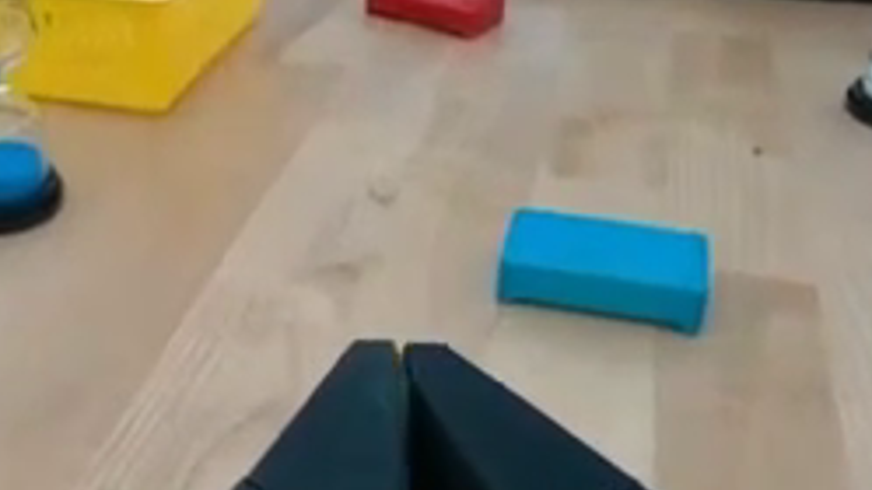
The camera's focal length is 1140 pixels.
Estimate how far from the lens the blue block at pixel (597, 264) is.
approx. 34.6 cm
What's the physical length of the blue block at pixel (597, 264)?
approx. 6.2 cm
